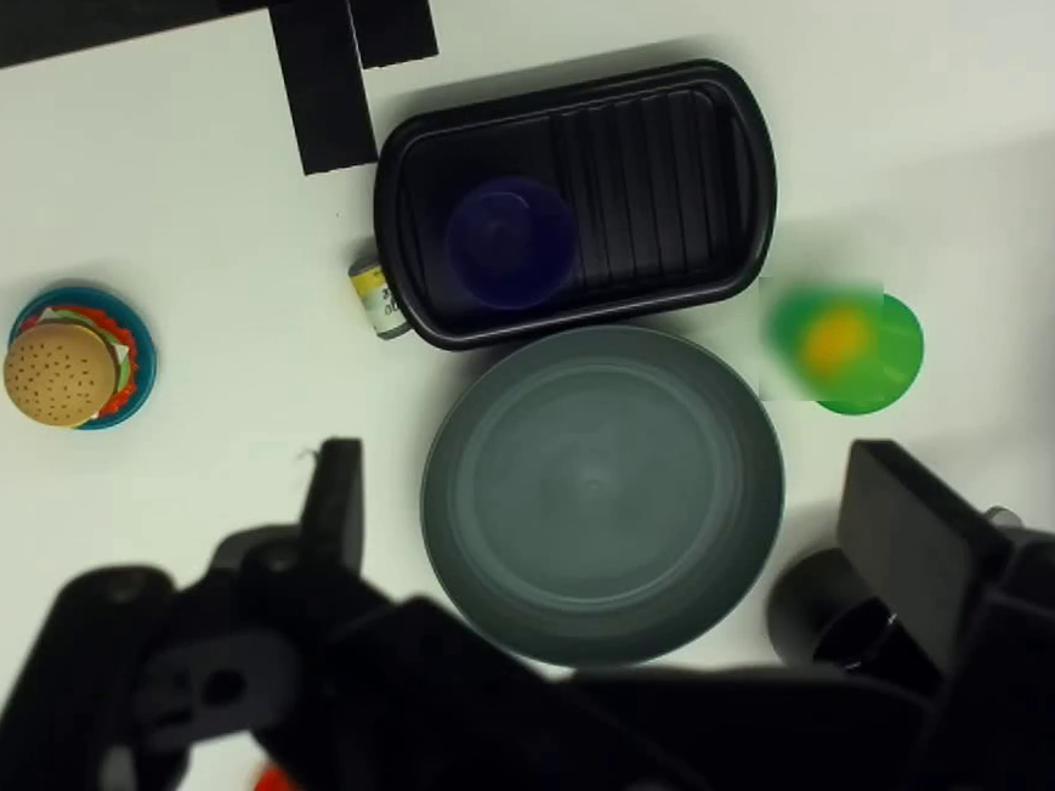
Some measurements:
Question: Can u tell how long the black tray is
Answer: I'd guess 261 mm.

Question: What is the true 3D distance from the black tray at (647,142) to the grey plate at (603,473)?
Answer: Approximately 232 mm.

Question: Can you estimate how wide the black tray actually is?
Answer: 152 mm

